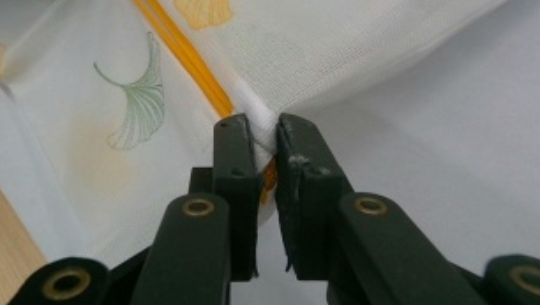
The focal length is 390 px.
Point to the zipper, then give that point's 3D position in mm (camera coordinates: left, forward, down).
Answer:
[175, 39], at (41, 163, -50)

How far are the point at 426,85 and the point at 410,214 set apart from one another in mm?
55

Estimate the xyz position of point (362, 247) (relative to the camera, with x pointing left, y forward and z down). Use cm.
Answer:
(-1.5, 6.3, 1.5)

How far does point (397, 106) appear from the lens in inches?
6.32

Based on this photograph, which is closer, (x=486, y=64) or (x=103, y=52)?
(x=486, y=64)

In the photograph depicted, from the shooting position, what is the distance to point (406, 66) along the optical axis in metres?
0.158

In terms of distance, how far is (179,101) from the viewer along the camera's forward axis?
17.0 cm

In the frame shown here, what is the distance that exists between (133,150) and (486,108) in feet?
0.492

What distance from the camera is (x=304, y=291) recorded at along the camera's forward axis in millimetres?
140

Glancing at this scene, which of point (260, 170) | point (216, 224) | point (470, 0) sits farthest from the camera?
point (470, 0)

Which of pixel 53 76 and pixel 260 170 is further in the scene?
pixel 53 76

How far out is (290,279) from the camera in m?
0.143

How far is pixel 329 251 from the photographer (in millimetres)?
79

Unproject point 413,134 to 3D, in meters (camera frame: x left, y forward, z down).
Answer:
(-0.056, 0.155, -0.007)

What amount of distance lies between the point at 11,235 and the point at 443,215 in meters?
0.202

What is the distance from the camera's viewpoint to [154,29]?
178mm

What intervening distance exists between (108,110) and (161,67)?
36 millimetres

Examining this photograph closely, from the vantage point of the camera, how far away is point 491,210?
139 mm
